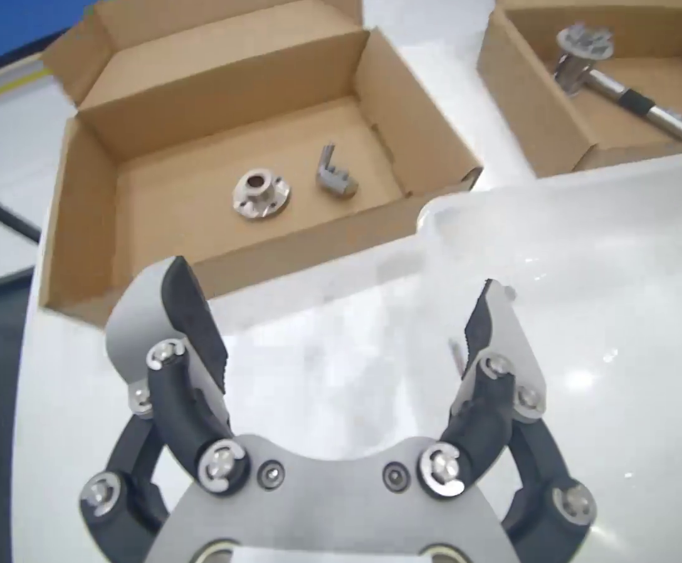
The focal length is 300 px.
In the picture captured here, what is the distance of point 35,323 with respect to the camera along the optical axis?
0.242m

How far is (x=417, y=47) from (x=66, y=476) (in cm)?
56.7

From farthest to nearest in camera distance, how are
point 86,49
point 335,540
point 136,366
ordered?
point 86,49 > point 136,366 > point 335,540

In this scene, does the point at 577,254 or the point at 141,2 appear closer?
the point at 577,254

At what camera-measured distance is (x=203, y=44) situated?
12.51 inches

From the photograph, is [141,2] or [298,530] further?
[141,2]

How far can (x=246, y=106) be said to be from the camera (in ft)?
1.020

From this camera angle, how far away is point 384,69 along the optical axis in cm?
27.5

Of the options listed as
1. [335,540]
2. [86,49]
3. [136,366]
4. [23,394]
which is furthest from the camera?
[86,49]

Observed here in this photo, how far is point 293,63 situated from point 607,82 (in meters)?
0.348

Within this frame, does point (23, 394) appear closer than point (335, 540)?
No

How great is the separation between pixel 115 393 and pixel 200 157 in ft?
0.795

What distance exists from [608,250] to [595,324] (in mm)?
72

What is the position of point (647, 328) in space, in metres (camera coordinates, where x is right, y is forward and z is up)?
(0.239, 0.233, -0.037)

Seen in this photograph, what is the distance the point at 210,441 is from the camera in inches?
2.66

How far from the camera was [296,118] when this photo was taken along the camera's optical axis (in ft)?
1.078

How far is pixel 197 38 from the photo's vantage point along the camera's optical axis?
0.334 meters

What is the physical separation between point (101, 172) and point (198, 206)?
106 millimetres

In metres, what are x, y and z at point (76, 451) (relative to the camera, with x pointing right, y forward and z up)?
(-0.198, 0.205, -0.128)

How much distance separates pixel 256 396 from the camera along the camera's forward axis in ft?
0.724

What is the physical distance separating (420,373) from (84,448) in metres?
0.257

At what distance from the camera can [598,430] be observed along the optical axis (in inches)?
8.18

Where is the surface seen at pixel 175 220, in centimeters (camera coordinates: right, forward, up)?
(-16.2, 27.8, 5.9)
